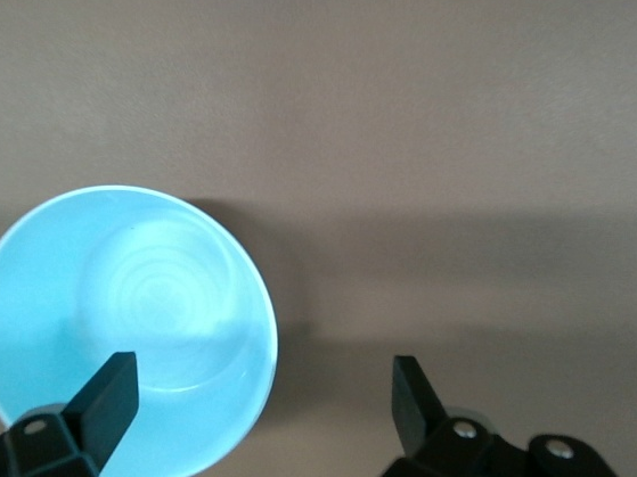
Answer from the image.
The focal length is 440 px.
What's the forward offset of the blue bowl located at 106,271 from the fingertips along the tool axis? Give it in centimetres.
Close to 4.6 cm.

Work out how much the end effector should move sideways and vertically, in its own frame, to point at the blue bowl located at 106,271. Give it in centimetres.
You'd move 7.9 cm left and 2.4 cm up.

